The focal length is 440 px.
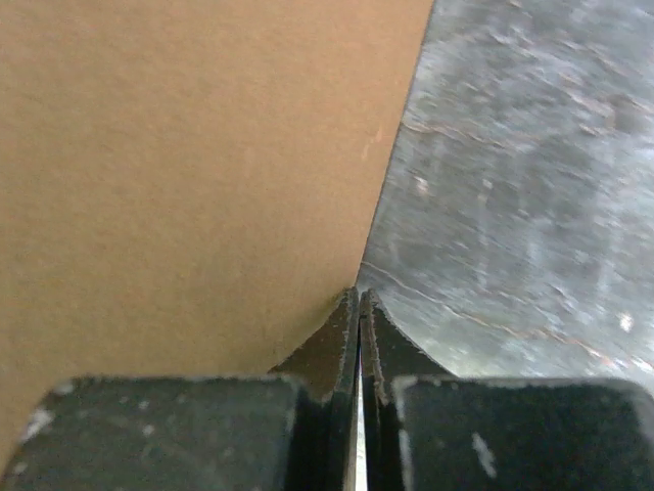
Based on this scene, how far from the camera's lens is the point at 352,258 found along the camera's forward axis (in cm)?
15.4

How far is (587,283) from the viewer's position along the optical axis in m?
0.125

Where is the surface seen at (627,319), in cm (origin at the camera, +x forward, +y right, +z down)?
(12.2, 8.9, 2.2)

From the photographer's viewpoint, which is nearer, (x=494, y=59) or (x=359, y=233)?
(x=494, y=59)

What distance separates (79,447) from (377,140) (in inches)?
4.90

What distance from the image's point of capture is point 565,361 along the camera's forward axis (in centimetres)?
13.2

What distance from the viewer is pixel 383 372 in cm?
7.8

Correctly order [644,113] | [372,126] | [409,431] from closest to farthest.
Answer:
1. [409,431]
2. [644,113]
3. [372,126]

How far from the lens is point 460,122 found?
5.20 inches

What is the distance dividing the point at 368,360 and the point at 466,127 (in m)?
0.081

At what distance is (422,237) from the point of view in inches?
5.69

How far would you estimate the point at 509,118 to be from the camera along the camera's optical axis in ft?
0.413

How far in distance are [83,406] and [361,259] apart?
0.411ft

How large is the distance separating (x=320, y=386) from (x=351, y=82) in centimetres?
9.3

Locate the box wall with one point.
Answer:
(158, 173)

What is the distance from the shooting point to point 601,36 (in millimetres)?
112

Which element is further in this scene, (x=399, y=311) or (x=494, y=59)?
(x=399, y=311)

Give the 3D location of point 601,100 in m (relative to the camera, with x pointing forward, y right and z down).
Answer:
(0.115, 0.075, -0.040)
